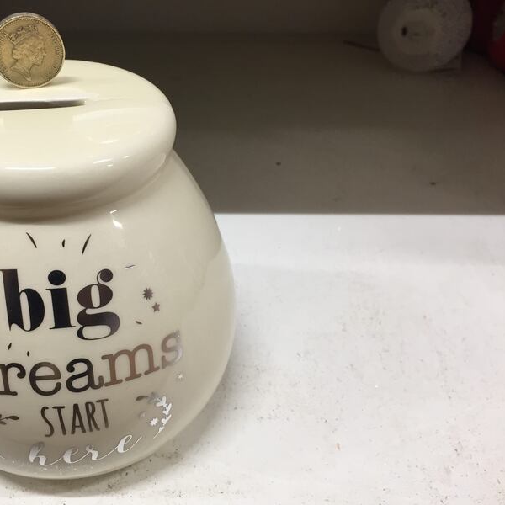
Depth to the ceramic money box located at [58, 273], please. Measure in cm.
approx. 26.9 centimetres
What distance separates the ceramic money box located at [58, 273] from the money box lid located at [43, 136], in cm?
approx. 3.8 centimetres
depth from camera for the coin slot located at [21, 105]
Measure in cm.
approx. 29.4 centimetres
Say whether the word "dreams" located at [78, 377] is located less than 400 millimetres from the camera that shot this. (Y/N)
Y
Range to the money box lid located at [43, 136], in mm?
approx. 272 millimetres
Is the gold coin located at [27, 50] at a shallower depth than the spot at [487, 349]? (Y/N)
Y
